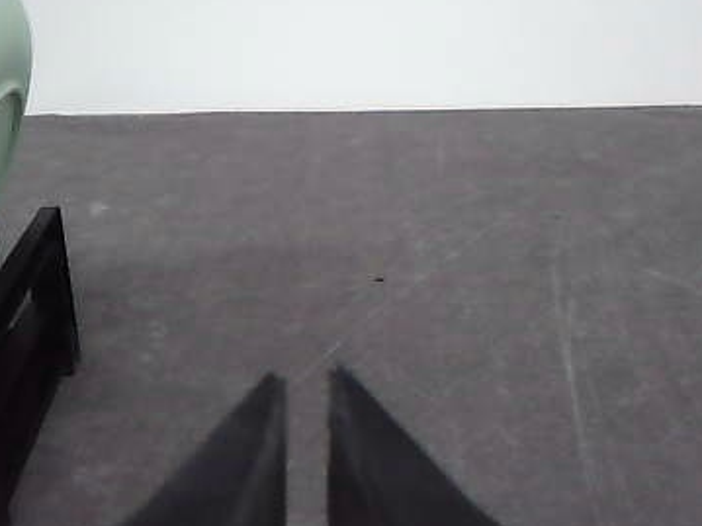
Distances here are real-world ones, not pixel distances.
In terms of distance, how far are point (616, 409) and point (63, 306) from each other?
0.793ft

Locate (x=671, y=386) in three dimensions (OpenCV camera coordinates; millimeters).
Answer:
(140, 53, 402)

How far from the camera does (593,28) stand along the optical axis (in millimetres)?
725

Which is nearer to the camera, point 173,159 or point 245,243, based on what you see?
point 245,243

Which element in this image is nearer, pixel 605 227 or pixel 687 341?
pixel 687 341

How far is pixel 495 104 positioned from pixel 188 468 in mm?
687

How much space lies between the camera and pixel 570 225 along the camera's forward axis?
1.792 feet

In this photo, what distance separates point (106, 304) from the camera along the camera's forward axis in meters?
0.455

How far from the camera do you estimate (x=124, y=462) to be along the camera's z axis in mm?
350

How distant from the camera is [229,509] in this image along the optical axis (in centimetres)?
8.8

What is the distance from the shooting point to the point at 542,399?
39.1 cm

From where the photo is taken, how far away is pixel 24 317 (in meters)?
0.345

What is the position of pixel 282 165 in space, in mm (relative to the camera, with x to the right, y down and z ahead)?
(-49, -70, 628)

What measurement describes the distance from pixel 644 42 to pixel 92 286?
0.502 meters

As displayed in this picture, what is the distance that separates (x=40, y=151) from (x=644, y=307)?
17.14 inches

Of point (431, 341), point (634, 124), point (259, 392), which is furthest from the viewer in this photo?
point (634, 124)

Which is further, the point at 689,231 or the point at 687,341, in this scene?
the point at 689,231

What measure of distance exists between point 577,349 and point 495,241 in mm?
114

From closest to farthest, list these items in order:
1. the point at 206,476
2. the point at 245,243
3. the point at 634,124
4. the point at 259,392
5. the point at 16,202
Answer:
the point at 206,476 → the point at 259,392 → the point at 245,243 → the point at 16,202 → the point at 634,124

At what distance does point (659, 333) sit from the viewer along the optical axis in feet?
1.445

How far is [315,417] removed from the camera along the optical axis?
37.6cm

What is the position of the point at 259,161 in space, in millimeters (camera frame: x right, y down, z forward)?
(-67, -74, 636)

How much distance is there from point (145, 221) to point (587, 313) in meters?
0.266
